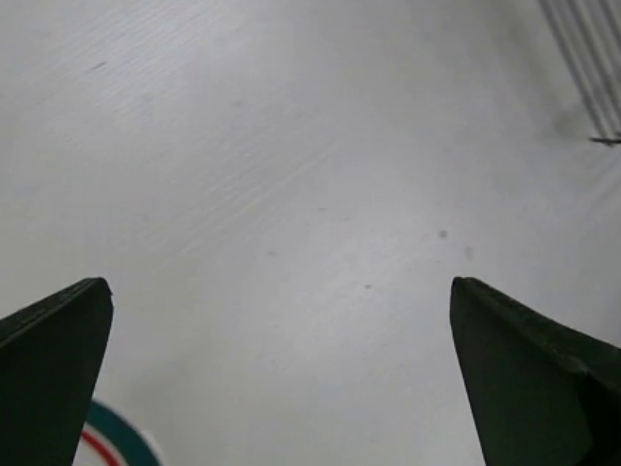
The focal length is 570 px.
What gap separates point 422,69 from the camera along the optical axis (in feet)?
1.30

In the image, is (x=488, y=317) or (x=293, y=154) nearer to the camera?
(x=488, y=317)

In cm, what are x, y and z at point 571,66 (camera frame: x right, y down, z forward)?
(20.8, -13.3, 45.7)

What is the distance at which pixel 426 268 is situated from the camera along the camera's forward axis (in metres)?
0.41

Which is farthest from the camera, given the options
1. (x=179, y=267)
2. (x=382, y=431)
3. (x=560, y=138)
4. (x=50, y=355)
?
(x=560, y=138)

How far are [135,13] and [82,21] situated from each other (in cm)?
2.9

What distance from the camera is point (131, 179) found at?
319 millimetres

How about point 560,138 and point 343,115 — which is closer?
point 343,115

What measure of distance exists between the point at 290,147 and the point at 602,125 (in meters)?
0.28

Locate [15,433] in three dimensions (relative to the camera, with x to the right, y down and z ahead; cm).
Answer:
(-5.3, 3.6, 10.1)

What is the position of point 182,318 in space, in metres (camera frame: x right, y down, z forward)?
(-0.075, 0.050, 0.335)

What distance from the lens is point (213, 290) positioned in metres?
0.34

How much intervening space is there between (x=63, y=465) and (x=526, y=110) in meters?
0.41

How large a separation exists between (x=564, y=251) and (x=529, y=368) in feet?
1.31

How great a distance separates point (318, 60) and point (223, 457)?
25.4 cm

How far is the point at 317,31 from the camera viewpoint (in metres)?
0.36

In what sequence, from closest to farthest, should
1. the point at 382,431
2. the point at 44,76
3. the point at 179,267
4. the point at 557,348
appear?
the point at 557,348 < the point at 44,76 < the point at 179,267 < the point at 382,431

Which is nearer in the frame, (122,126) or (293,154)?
(122,126)

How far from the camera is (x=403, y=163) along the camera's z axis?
39.5cm

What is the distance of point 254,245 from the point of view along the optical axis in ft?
1.15

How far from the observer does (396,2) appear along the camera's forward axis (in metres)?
0.39

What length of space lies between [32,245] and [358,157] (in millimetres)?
203

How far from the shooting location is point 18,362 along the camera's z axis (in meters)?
0.10
